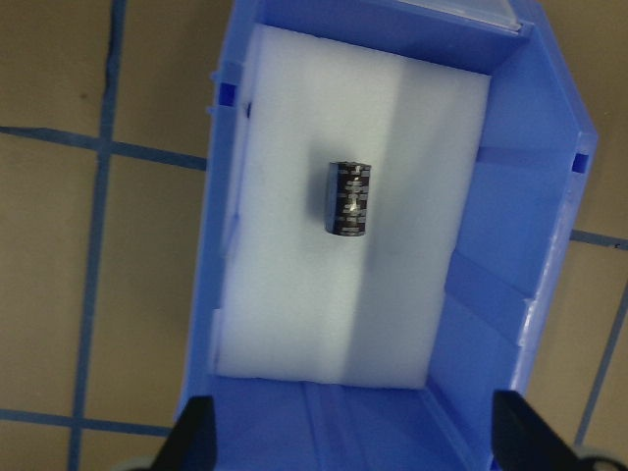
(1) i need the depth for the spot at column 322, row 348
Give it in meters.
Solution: About 0.379 meters.
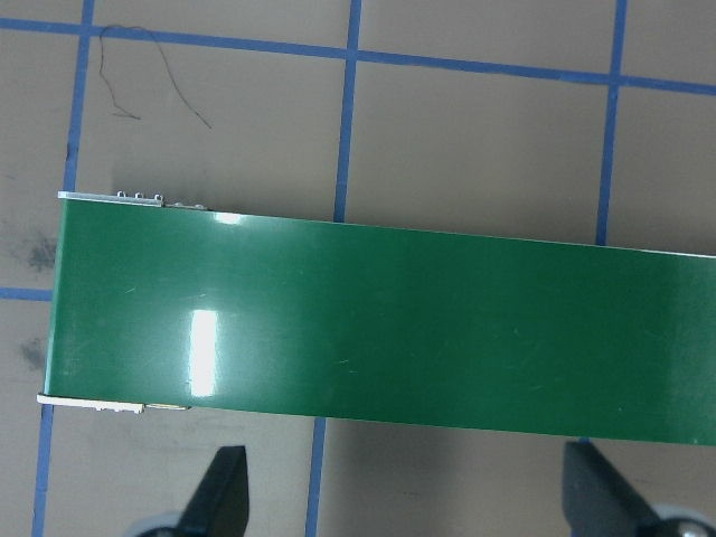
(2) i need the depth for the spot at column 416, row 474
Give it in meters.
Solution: About 0.469 meters.
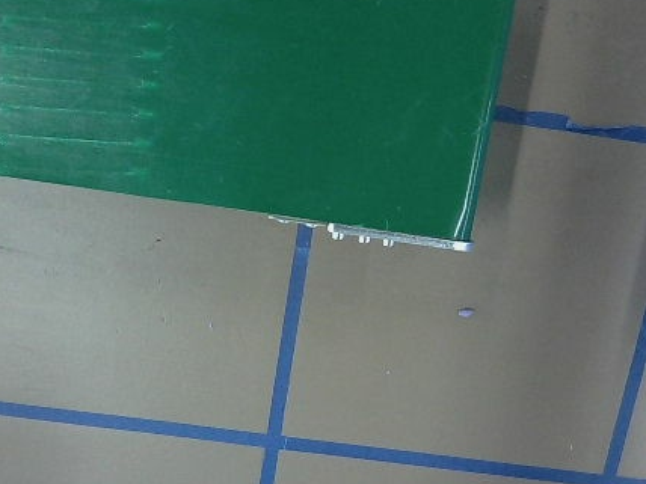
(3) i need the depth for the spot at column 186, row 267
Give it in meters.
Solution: About 0.452 meters.
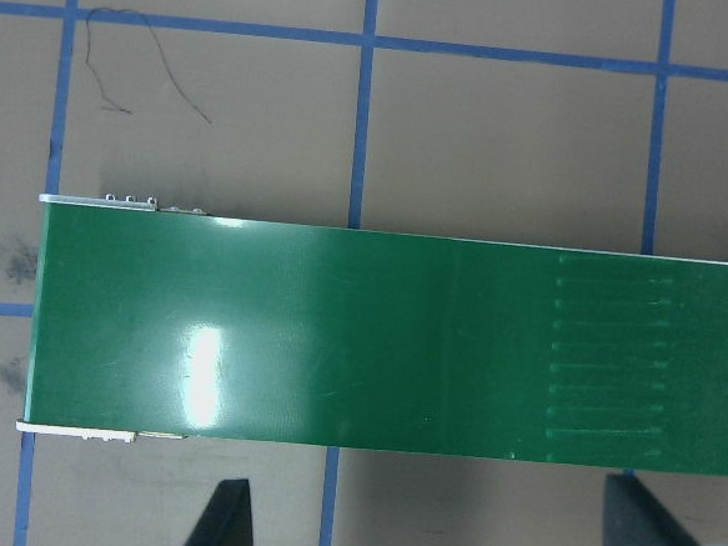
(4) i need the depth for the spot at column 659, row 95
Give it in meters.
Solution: About 0.475 meters.
